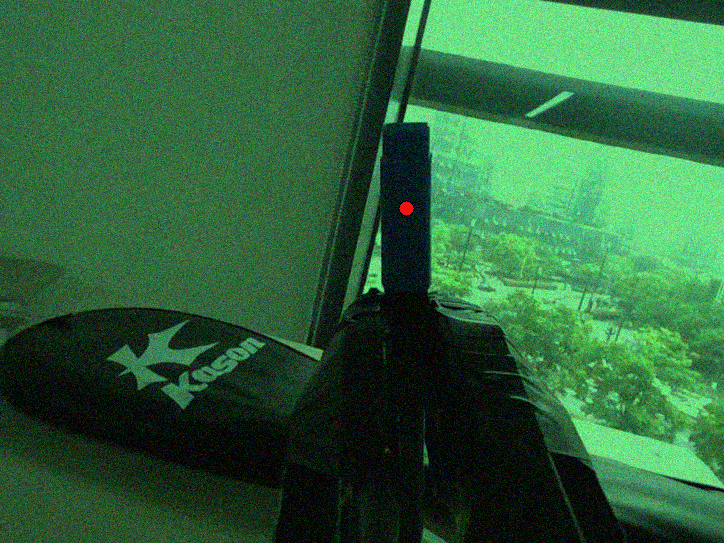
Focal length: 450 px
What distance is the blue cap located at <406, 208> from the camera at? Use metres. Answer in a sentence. The estimated depth of the blue cap located at <406, 208> from the camera is 0.091 metres.
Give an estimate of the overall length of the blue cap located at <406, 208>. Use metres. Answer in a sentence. The physical length of the blue cap located at <406, 208> comes to roughly 0.034 metres.
